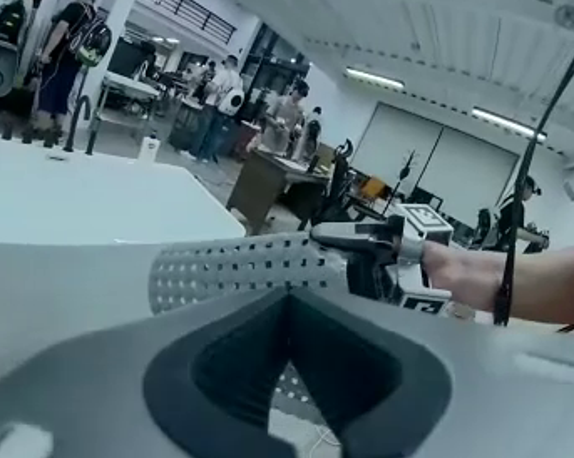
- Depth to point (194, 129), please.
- 10.9 ft
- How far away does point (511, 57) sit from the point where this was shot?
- 5.8 ft
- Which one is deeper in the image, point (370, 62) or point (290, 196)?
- point (370, 62)
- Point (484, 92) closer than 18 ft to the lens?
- yep
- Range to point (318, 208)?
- 7.7 ft
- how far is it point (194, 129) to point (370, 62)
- 10.3 ft
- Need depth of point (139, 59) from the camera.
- 8.7 ft
